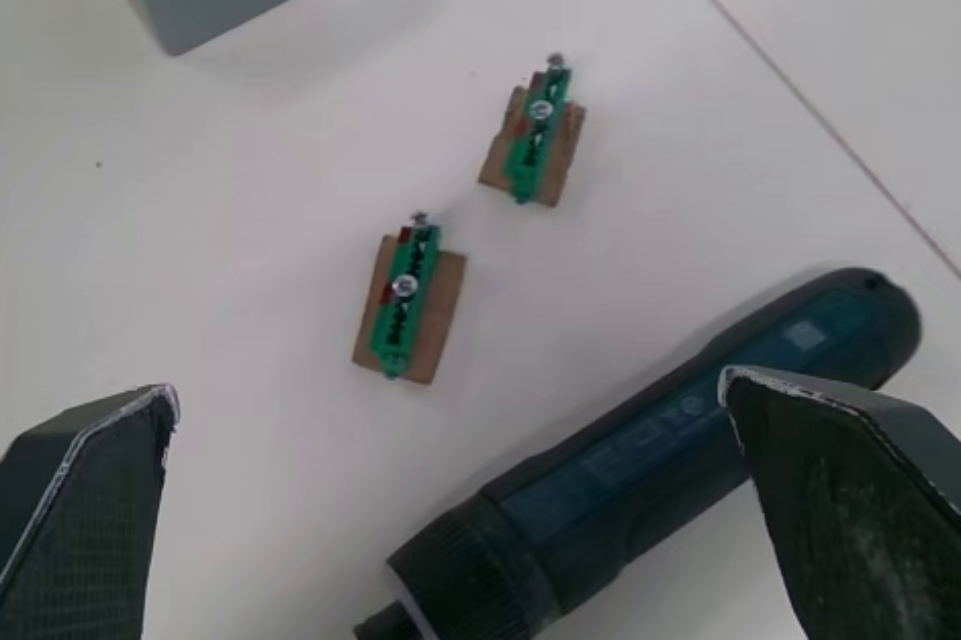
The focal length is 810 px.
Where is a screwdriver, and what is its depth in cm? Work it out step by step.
Location: (510, 561)
Endpoints: (505, 474), (592, 595)
Size in the image = √((592 - 505)² + (595 - 474)²) = 149 px
Physical size ≈ 3.5 cm
Depth = focal length × physical size / size in the image = 810 × 3.5 / 149 = 19.0 cm
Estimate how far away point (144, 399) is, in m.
0.094
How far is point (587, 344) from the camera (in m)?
0.244
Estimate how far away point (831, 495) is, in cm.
8.0
